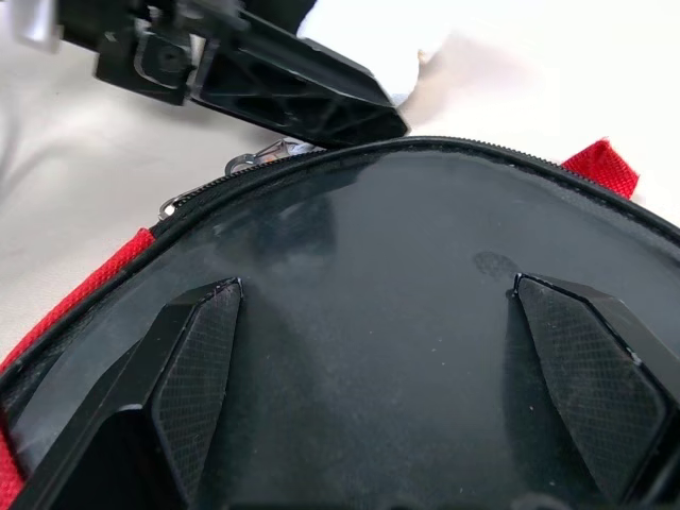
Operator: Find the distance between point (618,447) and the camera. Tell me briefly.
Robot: The camera sees point (618,447) at a depth of 65 millimetres.
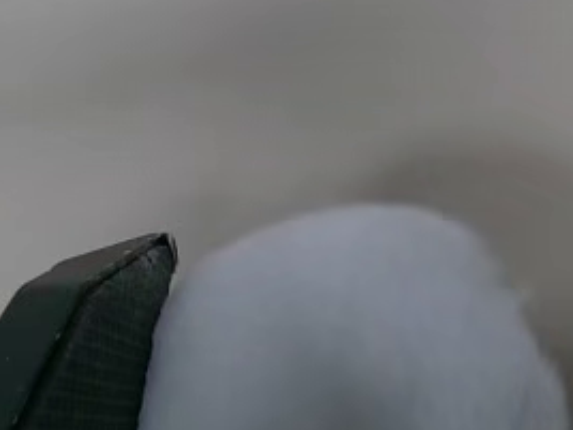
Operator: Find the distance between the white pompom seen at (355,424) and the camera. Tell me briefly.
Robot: The camera sees the white pompom seen at (355,424) at a depth of 88 millimetres.
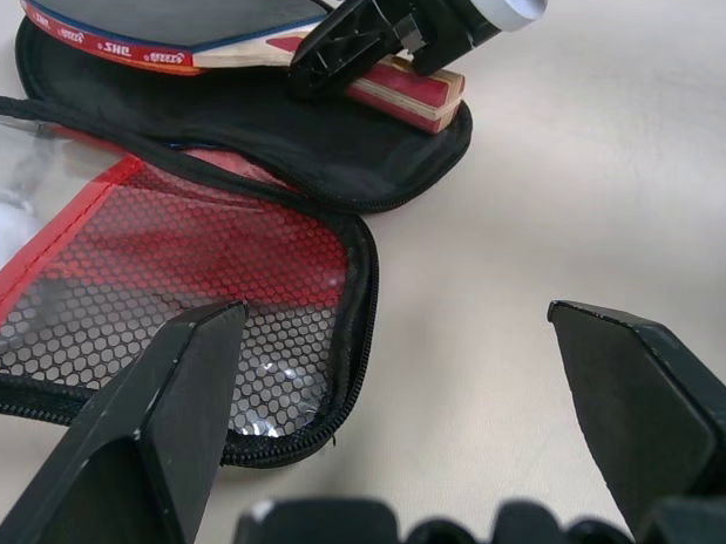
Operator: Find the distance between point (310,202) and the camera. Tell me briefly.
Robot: The camera sees point (310,202) at a depth of 191 millimetres.
